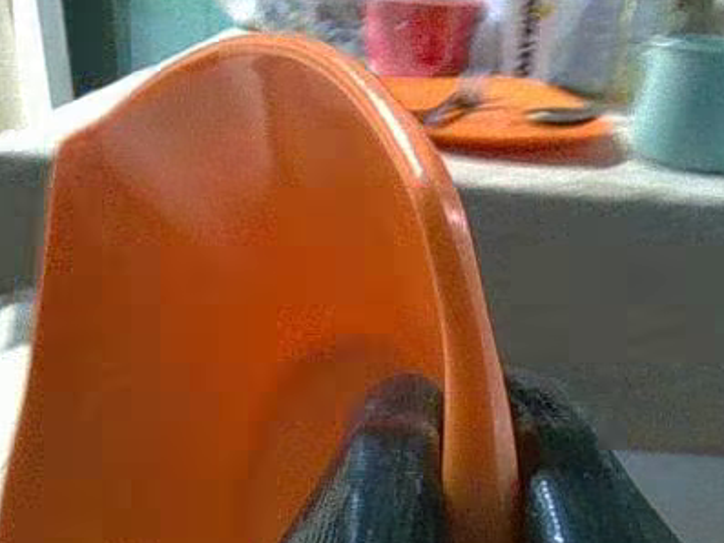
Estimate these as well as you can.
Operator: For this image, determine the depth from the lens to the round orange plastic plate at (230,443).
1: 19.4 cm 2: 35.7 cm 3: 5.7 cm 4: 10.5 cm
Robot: 1
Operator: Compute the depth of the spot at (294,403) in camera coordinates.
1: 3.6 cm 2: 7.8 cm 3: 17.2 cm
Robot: 3
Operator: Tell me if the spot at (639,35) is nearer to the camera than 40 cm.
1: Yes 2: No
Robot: 2
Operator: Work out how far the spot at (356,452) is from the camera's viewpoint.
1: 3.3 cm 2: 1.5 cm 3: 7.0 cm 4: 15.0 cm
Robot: 3
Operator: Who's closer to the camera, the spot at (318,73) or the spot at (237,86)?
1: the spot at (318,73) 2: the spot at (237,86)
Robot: 1
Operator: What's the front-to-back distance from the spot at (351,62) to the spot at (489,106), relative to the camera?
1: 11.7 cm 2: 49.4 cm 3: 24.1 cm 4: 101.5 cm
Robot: 2
